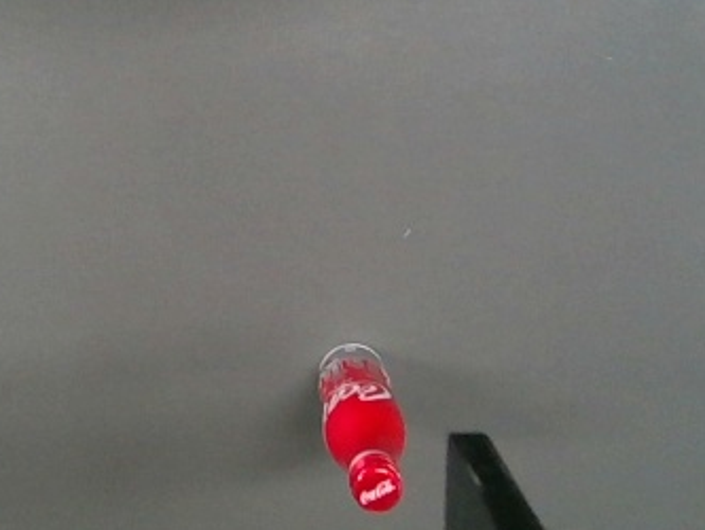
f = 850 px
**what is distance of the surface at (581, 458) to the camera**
26.8 inches

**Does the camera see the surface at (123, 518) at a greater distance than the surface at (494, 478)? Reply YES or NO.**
YES

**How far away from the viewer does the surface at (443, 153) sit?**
24.7 inches

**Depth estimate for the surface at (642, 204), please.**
25.4 inches

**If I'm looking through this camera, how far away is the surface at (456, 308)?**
25.6 inches

